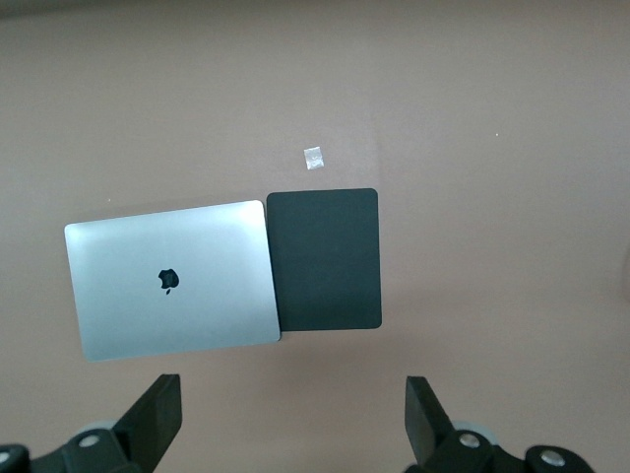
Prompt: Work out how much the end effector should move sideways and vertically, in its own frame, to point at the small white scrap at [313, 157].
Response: Aligning the claw with the small white scrap at [313, 157] in the gripper's own frame takes 0.003 meters to the right and 0.149 meters up.

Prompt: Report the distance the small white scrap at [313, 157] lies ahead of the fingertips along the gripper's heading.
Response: The small white scrap at [313, 157] is 0.405 meters ahead.

